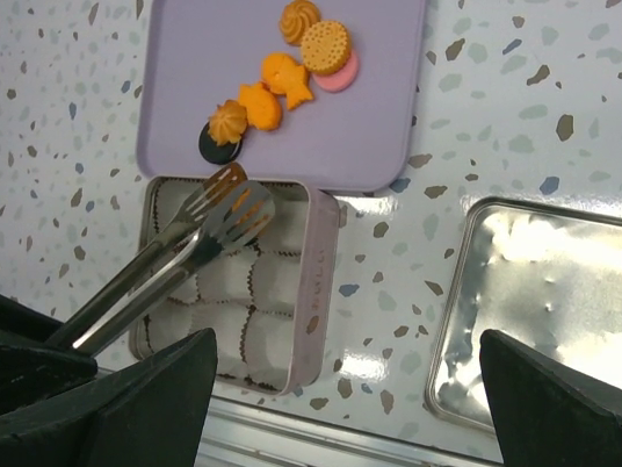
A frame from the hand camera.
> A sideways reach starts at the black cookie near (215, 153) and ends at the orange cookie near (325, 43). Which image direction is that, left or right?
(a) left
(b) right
(b) right
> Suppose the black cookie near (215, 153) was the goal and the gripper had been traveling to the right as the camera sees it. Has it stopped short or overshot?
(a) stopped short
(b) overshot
(b) overshot
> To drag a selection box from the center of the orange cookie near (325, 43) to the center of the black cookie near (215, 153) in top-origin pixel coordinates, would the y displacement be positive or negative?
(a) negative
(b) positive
(b) positive
